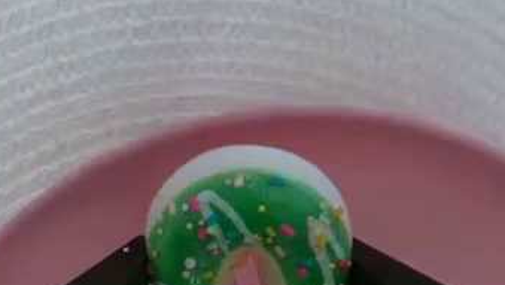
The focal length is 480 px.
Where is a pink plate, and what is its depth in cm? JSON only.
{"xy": [455, 209], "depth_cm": 12.1}
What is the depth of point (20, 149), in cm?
13.3
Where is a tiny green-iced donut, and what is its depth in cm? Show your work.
Location: (246, 227)
Opposite edges: (151, 278), (346, 278)
Apparent span = 346 - 151 = 195 px
Real span ≈ 3.7 cm
Depth = focal length · real span / apparent span = 480 · 3.7 / 195 = 9.1 cm
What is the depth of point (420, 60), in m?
0.130
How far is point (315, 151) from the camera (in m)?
0.122
